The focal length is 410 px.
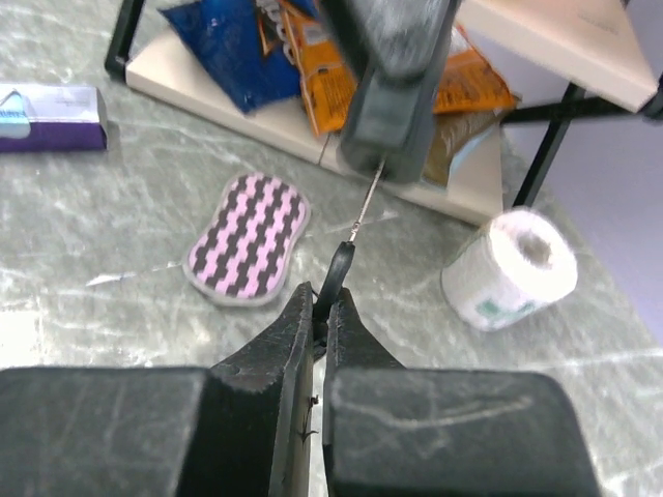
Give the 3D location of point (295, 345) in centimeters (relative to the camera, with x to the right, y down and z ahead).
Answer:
(-1.0, 2.2, 9.0)

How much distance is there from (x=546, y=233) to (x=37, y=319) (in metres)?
0.462

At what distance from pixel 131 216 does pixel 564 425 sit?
41.2 centimetres

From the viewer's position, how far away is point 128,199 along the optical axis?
39.0 centimetres

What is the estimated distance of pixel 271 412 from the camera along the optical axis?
0.158ft

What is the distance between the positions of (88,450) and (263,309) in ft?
1.164

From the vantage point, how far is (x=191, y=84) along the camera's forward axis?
450mm

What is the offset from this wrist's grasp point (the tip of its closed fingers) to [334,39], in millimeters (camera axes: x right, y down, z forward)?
(3, -108, 27)

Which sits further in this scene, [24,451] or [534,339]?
[534,339]

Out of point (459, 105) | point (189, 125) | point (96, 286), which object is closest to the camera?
point (96, 286)

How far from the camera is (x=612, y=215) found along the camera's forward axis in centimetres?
54.7

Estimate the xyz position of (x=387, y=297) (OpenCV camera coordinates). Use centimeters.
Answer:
(5.1, 5.4, 42.7)

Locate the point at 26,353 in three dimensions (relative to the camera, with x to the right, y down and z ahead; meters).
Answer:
(-0.235, 0.081, 0.303)

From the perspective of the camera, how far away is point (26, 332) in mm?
309

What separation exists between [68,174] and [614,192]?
645mm

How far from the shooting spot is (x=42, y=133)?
14.45 inches

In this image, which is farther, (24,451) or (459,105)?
(459,105)

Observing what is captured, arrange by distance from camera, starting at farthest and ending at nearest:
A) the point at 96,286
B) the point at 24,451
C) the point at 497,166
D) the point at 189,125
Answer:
the point at 497,166, the point at 189,125, the point at 96,286, the point at 24,451

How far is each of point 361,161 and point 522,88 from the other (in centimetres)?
61.1

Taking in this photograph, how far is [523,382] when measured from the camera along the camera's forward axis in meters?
0.033

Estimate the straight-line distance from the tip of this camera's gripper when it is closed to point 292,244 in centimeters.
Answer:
26.3

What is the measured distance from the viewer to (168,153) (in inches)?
16.90

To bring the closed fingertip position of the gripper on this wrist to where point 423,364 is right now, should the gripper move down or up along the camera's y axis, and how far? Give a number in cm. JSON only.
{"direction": "down", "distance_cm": 9.9}

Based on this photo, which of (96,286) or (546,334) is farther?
(546,334)

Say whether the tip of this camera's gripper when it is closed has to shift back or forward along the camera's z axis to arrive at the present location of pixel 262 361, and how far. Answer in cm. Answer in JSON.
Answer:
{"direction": "back", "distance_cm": 6.9}

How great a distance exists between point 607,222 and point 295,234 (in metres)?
0.437

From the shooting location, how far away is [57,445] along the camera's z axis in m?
0.030
